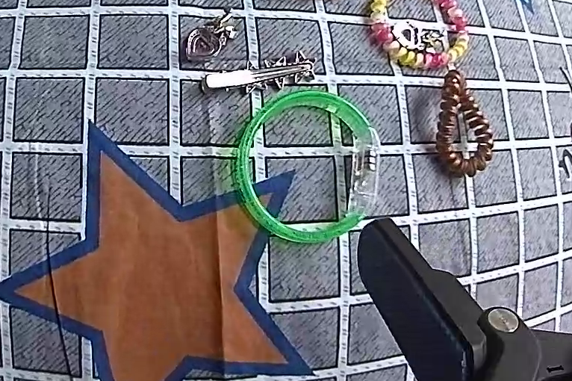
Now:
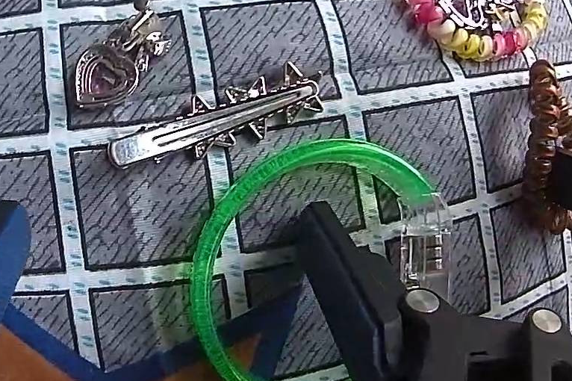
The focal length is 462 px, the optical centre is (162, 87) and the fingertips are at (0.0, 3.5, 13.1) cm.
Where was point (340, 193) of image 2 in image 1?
[320, 124]
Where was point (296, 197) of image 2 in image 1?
[296, 122]
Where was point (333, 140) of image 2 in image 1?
[318, 95]
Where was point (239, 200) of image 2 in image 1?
[265, 119]
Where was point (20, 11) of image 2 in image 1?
[155, 3]
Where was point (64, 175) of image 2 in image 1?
[175, 93]
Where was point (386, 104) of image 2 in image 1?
[351, 82]
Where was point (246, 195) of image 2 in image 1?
[269, 117]
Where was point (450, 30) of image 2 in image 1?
[395, 47]
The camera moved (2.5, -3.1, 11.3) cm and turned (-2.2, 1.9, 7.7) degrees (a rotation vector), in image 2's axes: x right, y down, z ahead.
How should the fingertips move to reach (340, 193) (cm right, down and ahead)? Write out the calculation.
Same point in image 1: (320, 124)
Lens distortion: noticeable, but triangulation still works here
Corrected for the turn = (320, 124) rotated by (2.2, -1.9, -7.7) degrees = (305, 86)
Parallax in y = 86 − 193 = -107 px
Pixels from centre = 86 − 87 = -1 px
Depth = (focal length × move down − pixels from centre × move ahead) ÷ parallax = (462 × (-3.1) − (-1) × 11.3) ÷ (-107) = (-1432.2 − (-11.3)) ÷ (-107) = -1420.9 ÷ (-107) = 13.3 cm
Right of the camera ≈ 5.5 cm
Down from the camera ≈ 3.3 cm
Offset = (right, down, depth) − fingertips = (5.5, 3.3, 13.3) − (0.0, 3.5, 13.1) = (5.5, -0.2, 0.2) cm
Between the fingers? no
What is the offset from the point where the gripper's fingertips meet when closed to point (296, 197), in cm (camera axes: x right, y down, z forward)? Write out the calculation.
Same point in image 1: (296, 122)
Lens distortion: small
Corrected for the turn = (296, 122) rotated by (2.2, -1.9, -7.7) degrees = (282, 87)
Parallax in y = 87 − 197 = -110 px
Pixels from centre = 87 − 87 = 0 px
Depth = (focal length × move down − pixels from centre × move ahead) ÷ parallax = (462 × (-3.1) − 0 × 11.3) ÷ (-110) = (-1432.2 − 0) ÷ (-110) = -1432.2 ÷ (-110) = 13.0 cm
Right of the camera ≈ 4.0 cm
Down from the camera ≈ 3.3 cm
Offset = (right, down, depth) − fingertips = (4.0, 3.3, 13.0) − (0.0, 3.5, 13.1) = (4.0, -0.2, -0.1) cm
Between the fingers? maybe
